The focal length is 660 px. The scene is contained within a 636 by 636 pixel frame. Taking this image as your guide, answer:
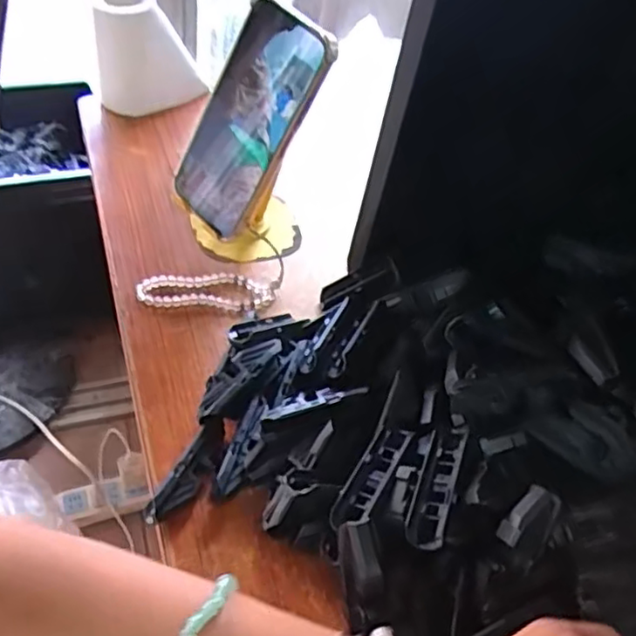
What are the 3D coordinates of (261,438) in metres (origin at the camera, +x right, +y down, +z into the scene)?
(-0.035, 0.074, 0.403)

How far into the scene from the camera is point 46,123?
1253mm

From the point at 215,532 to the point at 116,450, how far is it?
631 millimetres

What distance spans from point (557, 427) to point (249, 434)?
18.0 centimetres

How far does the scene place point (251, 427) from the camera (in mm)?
412

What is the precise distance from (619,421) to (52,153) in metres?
1.12

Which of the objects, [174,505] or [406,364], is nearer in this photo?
[174,505]

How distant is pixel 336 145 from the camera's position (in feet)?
3.85

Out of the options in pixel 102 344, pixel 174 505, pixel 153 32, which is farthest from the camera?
pixel 102 344

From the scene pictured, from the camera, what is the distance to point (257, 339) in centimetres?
43.9

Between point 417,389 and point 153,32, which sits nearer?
point 417,389

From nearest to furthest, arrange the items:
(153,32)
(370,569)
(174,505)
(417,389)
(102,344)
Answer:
(370,569)
(174,505)
(417,389)
(153,32)
(102,344)

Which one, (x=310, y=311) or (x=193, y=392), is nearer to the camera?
(x=193, y=392)

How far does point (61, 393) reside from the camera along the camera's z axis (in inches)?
40.96

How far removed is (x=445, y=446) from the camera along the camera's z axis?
37.9cm

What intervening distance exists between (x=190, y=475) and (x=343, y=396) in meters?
0.10

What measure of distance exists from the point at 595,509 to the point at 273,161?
299mm

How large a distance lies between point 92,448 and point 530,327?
0.83m

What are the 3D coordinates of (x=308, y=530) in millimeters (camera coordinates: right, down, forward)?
(-6, 118, 367)

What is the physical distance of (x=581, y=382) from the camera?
385 millimetres

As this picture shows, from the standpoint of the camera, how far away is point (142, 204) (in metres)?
0.56

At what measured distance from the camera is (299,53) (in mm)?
450

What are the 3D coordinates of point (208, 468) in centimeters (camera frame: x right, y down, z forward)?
(-6.6, 9.0, 39.3)
